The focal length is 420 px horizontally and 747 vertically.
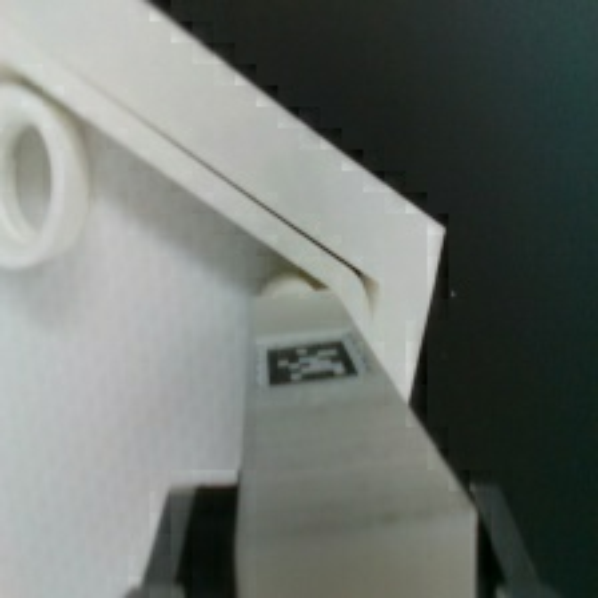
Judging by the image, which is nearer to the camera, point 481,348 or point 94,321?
point 94,321

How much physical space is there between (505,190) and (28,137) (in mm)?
202

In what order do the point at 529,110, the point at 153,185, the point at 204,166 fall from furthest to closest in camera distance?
the point at 529,110 → the point at 153,185 → the point at 204,166

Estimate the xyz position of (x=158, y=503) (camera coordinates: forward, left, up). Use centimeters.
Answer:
(18.2, 6.2, -5.1)

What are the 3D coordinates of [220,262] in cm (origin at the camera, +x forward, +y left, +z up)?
(17.9, 3.5, 0.7)

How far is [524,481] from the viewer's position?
0.206m

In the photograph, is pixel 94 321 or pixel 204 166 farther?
pixel 94 321

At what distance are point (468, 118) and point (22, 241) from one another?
18.3 cm

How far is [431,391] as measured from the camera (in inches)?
7.76

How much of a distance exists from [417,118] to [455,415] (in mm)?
80

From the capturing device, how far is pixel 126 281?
0.571 ft

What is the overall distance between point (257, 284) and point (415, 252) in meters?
0.066

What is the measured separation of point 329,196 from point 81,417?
0.376 feet

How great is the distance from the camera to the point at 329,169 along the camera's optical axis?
157 mm

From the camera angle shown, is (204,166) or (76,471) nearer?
(204,166)

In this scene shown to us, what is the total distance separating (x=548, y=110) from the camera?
0.195 m

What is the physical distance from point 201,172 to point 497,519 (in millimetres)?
112

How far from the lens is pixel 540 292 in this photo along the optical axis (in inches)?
7.90

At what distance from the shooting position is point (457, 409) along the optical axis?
0.199 m

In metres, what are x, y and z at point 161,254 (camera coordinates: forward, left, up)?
(0.175, 0.059, 0.009)

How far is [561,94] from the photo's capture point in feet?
0.641

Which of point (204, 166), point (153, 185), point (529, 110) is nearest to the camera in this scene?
point (204, 166)

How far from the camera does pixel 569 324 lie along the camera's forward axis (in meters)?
0.204
